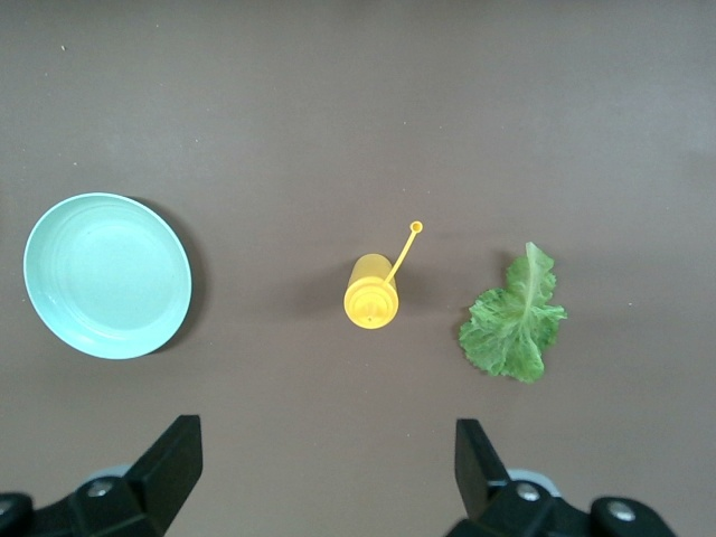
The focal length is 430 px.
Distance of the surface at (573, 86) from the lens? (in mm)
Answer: Its depth is about 471 millimeters.
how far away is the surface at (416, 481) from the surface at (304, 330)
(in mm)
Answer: Somewhere around 253 millimeters.
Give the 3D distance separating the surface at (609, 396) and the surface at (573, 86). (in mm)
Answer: I get 375 millimeters.
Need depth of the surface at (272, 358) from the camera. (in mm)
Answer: Depth: 541 millimeters.
